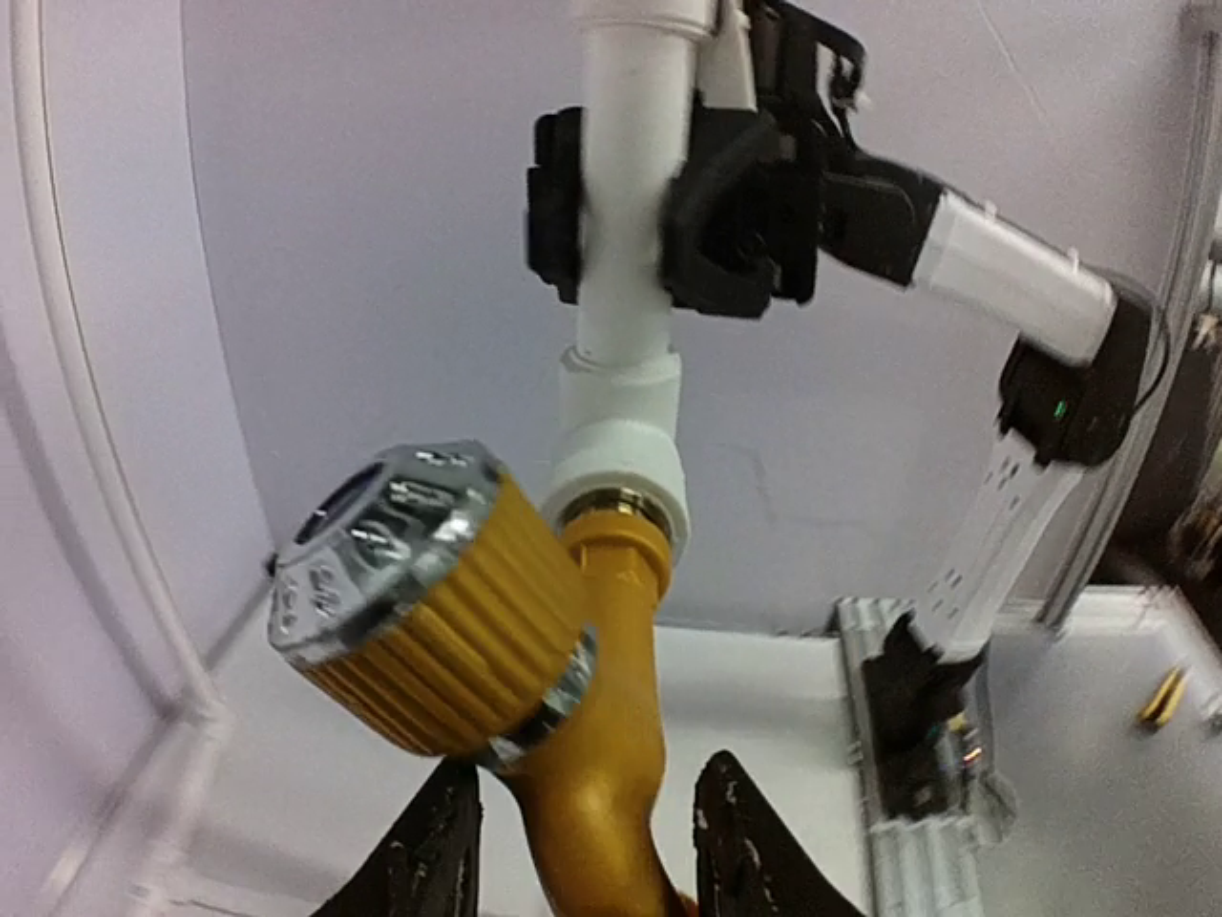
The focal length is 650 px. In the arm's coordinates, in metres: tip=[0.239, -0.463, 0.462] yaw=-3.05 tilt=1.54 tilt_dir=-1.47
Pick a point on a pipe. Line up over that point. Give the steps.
Pipe: at (587, 788)
Spot straight below the gripper: (596, 776)
Error right in the picture ≈ -0.001 m
Error up in the picture ≈ -0.004 m
Picture right, in the arm's axes = (cos(yaw), sin(yaw)) = (cos(-3.05), sin(-3.05)) = (-0.996, -0.091)
Picture up, in the arm's axes = (-sin(yaw), cos(yaw)) = (0.091, -0.996)
Move = error right × picture right + error up × picture up = -0.001 × (-0.996, -0.091) + (-0.004) × (0.091, -0.996) = (0.001, 0.004) m
Goal = tip + move = (0.239, -0.463) + (0.001, 0.004) = (0.240, -0.459) m
Distance to move = √(0.001² + 0.004²) = 0.004 m
Lined up before moving (within 0.02 m)? 0.004 < 0.02, so yes
